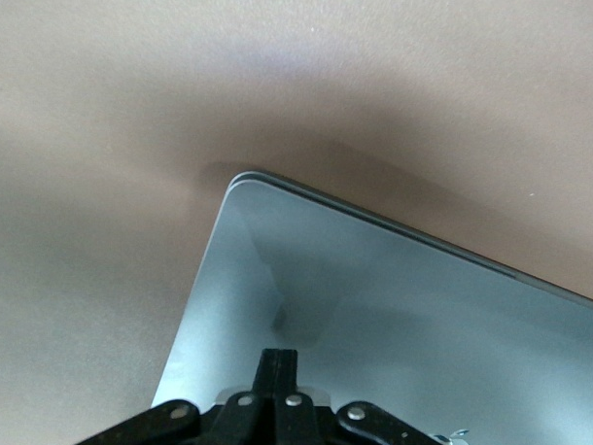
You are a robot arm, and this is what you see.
camera to the spot at [20, 12] distance pls
I need it in mm.
About 119 mm from the camera.
camera to the spot at [181, 314] distance pls
I need it in mm.
About 170 mm from the camera.
camera to the spot at [482, 121] distance pls
I need it in mm.
About 135 mm from the camera.
camera to the spot at [157, 356] distance pls
I need it in mm.
About 181 mm from the camera.
camera to the spot at [313, 431] distance pls
I need it in mm.
About 94 mm from the camera.
camera to the spot at [211, 200] distance pls
I need it in mm.
About 147 mm from the camera.
Camera distance of the spot at [540, 432], in mm?
It's 205 mm away.
